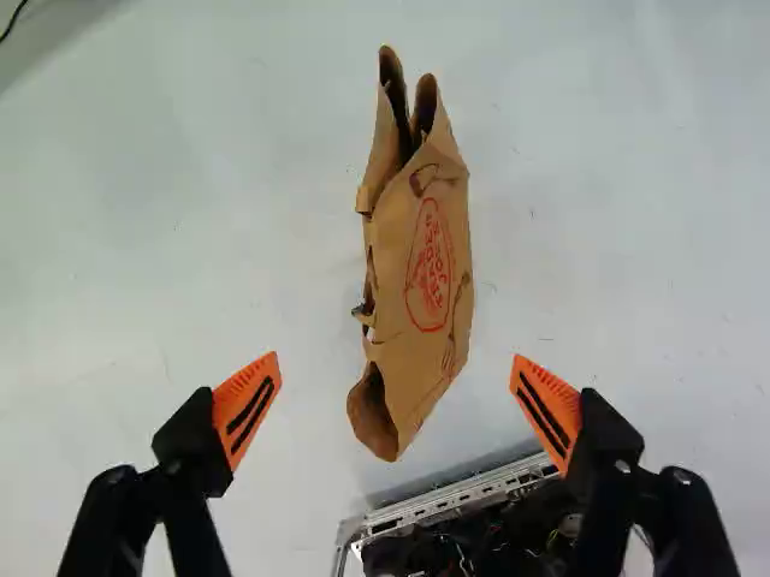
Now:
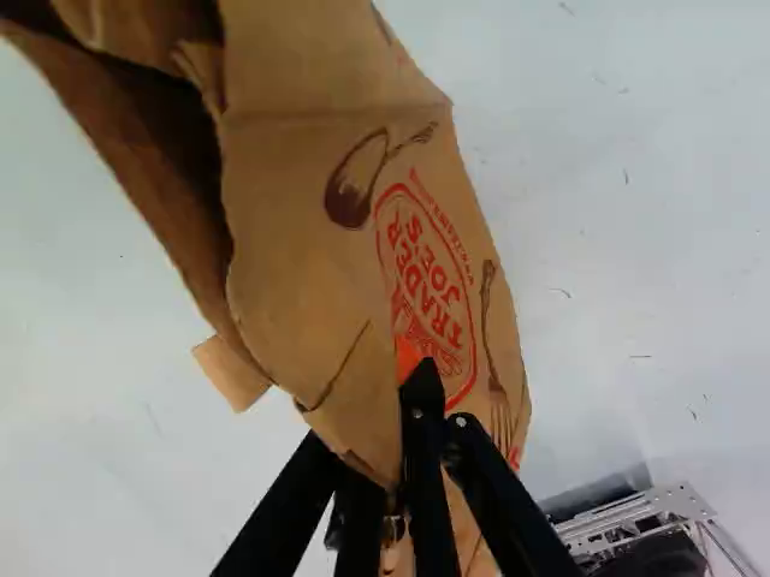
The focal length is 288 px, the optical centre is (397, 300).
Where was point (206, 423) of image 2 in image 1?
[211, 372]
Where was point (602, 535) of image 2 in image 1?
[516, 479]
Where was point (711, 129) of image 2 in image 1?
[587, 186]
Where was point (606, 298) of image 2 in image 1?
[521, 294]
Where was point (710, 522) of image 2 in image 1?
hidden
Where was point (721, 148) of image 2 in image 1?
[594, 199]
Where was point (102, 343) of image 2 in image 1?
[139, 296]
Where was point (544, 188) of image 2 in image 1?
[480, 213]
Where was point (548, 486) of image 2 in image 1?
[481, 445]
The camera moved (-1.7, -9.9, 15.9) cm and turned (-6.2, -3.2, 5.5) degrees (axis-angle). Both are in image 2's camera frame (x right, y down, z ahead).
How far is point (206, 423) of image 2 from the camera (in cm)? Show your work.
Match in image 1: (211, 372)
Lens distortion: small
Without the rotation = (211, 372) rotated by (6.2, 3.2, -5.5) degrees = (243, 354)
Disparity in y = 354 - 423 = -69 px
Pixels from centre = 354 - 300 = 54 px
Depth = (focal length * move down - pixels from centre * move ahead) / disparity = (288 * (-9.9) - 54 * 15.9) / (-69) = (-2851.2 - 858.6) / (-69) = -3709.8 / (-69) = 53.8 cm
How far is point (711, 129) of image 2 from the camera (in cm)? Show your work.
Match in image 1: (587, 186)
Lens distortion: too large to triangulate
Depth: about 33.4 cm
